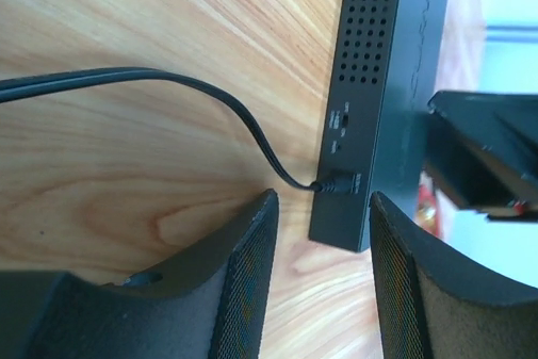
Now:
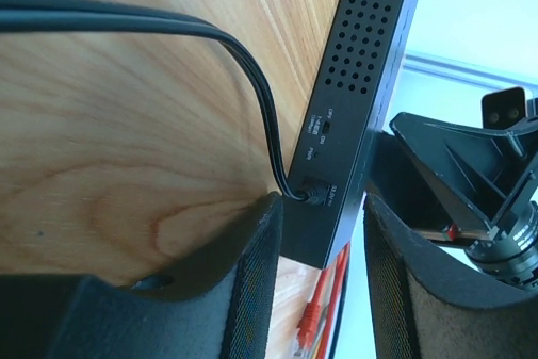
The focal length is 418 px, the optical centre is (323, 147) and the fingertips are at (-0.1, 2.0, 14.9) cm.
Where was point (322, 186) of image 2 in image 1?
[345, 176]
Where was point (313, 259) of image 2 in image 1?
[349, 244]
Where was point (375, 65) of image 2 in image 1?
[382, 54]
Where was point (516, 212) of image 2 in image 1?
out of view
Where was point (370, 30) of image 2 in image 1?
[373, 22]
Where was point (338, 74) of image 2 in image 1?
[349, 69]
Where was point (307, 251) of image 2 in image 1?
[342, 237]
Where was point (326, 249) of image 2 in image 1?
[359, 235]
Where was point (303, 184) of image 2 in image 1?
[327, 176]
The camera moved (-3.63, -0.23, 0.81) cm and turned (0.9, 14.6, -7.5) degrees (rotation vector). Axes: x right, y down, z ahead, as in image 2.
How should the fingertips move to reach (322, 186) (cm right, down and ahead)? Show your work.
Match in image 1: (345, 176)
Lens distortion: small
Corrected for the turn = (345, 176) rotated by (-0.9, -14.6, 7.5) degrees = (233, 179)
Shift in x = 233 - 322 = -89 px
Pixels from centre = 233 - 323 = -90 px
Depth = (focal length × move right - pixels from centre × move ahead) / shift = (418 × (-3.63) - (-90) × 0.81) / (-89) = (-1517.34 - (-72.9)) / (-89) = -1444.44 / (-89) = 16.2 cm
Right of the camera = (x - centre x) × depth / focal length = (322 - 323) × 16.2 / 418 = 0.0 cm
Down from the camera = (y - centre y) × depth / focal length = (186 - 147) × 16.2 / 418 = 1.5 cm
Offset = (right, down, depth) - fingertips = (0.0, 1.5, 16.2) - (-0.1, 2.0, 14.9) = (0.1, -0.5, 1.3) cm
Would the fingertips close on that exact spot? maybe
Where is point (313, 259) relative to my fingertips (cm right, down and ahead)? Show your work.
Match in image 1: (349, 244)
Lens distortion: small
Corrected for the turn = (349, 244) rotated by (-0.9, -14.6, 7.5) degrees = (228, 249)
Shift in x = 228 - 313 = -85 px
Pixels from centre = 228 - 323 = -95 px
Depth = (focal length × move right - pixels from centre × move ahead) / shift = (418 × (-3.63) - (-95) × 0.81) / (-85) = (-1517.34 - (-76.95)) / (-85) = -1440.39 / (-85) = 16.9 cm
Right of the camera = (x - centre x) × depth / focal length = (313 - 323) × 16.9 / 418 = -0.4 cm
Down from the camera = (y - centre y) × depth / focal length = (259 - 147) × 16.9 / 418 = 4.5 cm
Offset = (right, down, depth) - fingertips = (-0.4, 4.5, 16.9) - (-0.1, 2.0, 14.9) = (-0.3, 2.5, 2.0) cm
Would the fingertips close on that exact spot? no
